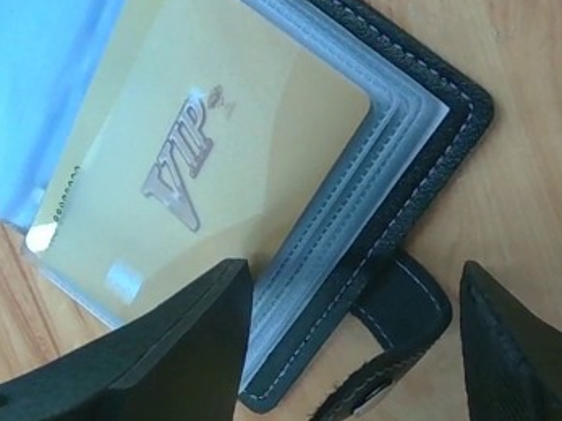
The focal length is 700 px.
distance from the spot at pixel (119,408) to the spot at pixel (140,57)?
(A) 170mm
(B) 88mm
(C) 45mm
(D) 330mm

B

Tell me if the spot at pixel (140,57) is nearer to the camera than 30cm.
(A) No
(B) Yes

B

